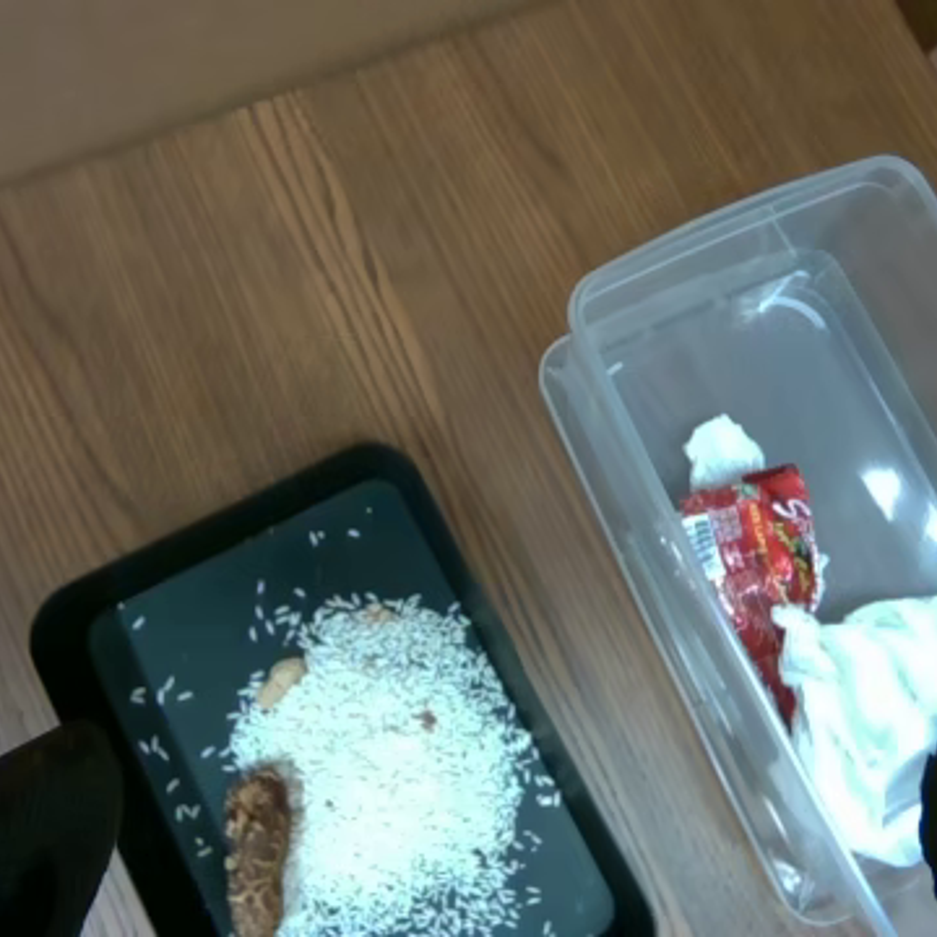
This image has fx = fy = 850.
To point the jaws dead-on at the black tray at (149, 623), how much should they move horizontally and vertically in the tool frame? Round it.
Go 18 cm to the left and 17 cm down.
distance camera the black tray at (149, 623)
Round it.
Depth: 40 cm.
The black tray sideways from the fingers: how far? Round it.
18 cm to the left, roughly.
